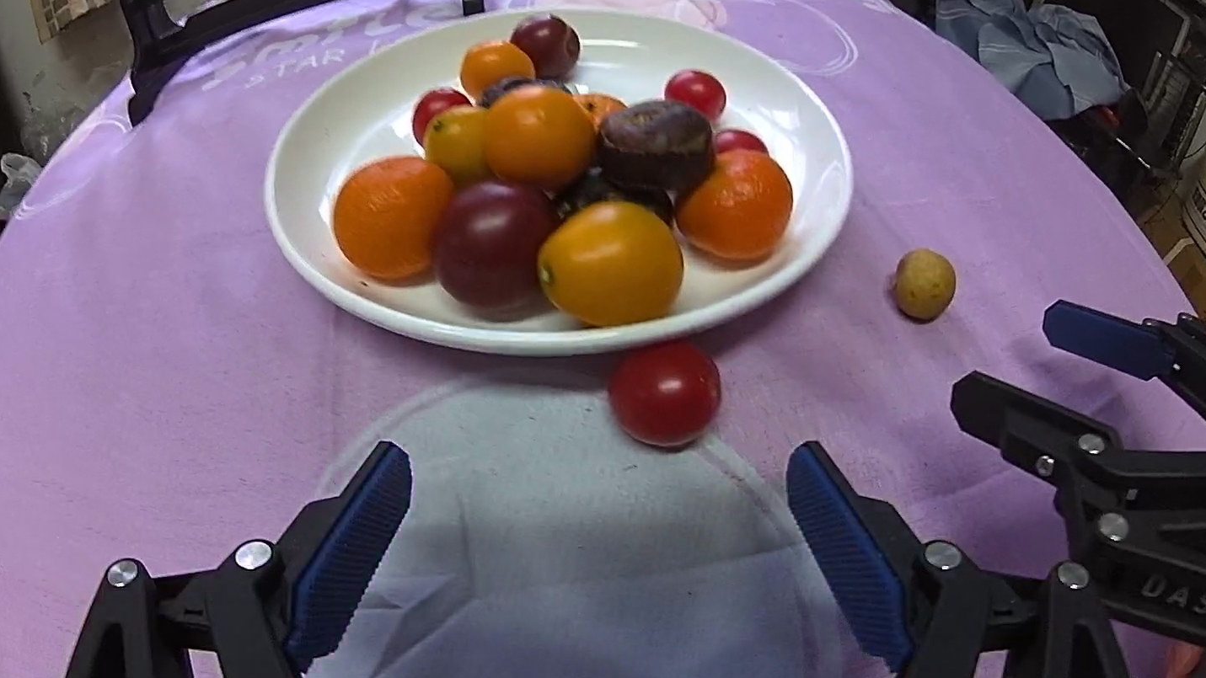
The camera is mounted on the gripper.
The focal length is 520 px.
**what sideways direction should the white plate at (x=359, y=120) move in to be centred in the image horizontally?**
right

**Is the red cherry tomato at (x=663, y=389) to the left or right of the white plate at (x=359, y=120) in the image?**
right

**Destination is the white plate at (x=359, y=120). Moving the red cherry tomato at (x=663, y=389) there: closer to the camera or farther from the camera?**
farther

